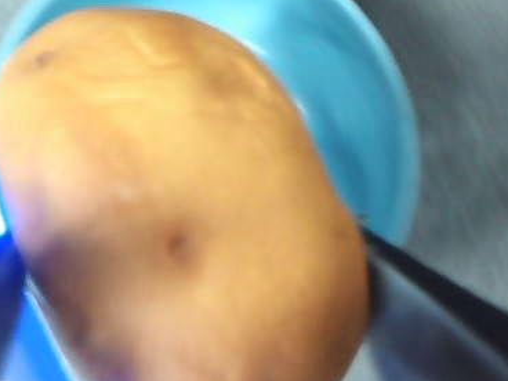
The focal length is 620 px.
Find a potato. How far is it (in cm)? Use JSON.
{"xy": [180, 218], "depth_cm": 8.7}
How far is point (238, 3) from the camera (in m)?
0.20
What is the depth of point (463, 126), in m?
0.20
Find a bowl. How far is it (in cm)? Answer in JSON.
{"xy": [352, 84], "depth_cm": 20.6}
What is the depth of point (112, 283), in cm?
8.6
